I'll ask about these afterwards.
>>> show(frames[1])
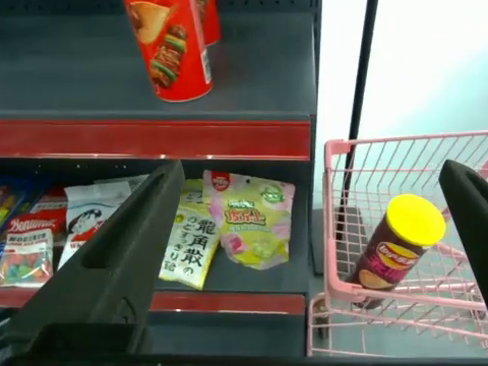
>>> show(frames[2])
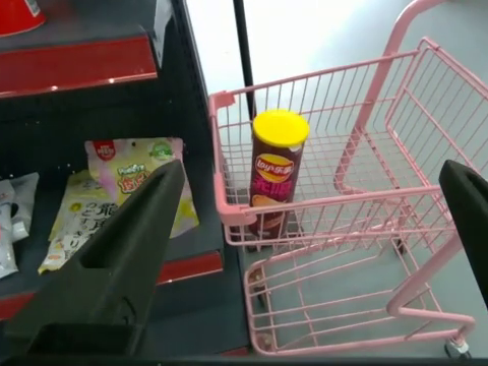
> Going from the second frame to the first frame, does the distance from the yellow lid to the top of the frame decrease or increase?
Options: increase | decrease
increase
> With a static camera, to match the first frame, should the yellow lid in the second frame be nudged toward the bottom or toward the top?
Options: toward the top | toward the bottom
toward the bottom
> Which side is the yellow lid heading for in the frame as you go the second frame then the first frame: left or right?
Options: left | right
right
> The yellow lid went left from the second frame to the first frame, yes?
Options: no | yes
no
